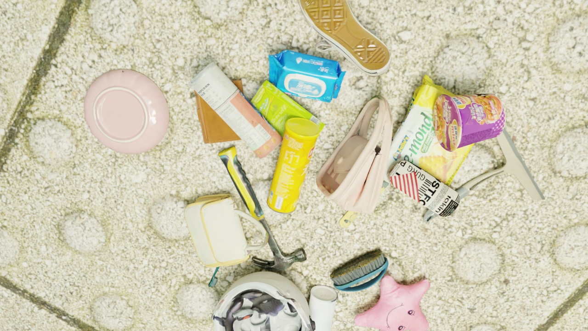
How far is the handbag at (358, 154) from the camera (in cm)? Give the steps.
Opposite edges: (388, 103), (324, 194)
Real size ≈ 22.8 cm
Apparent size = √((388 - 324)² + (194 - 103)²) = 111 px
Focal length ≈ 420 px
Depth = focal length × real size / apparent size = 420 × 22.8 / 111 = 86.3 cm
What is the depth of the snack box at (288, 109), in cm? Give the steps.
Opposite edges: (261, 85), (320, 131)
Real size ≈ 16.1 cm
Apparent size = √((320 - 261)² + (131 - 85)²) = 75 px
Depth = focal length × real size / apparent size = 420 × 16.1 / 75 = 90.2 cm
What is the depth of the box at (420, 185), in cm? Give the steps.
Opposite edges: (391, 168), (456, 209)
Real size ≈ 15.7 cm
Apparent size = √((456 - 391)² + (209 - 168)²) = 77 px
Depth = focal length × real size / apparent size = 420 × 15.7 / 77 = 85.6 cm
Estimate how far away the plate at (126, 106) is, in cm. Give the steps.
Opposite edges: (84, 110), (168, 110)
Real size ≈ 18.8 cm
Apparent size = 168 - 84 = 84 px
Depth = focal length × real size / apparent size = 420 × 18.8 / 84 = 94.0 cm
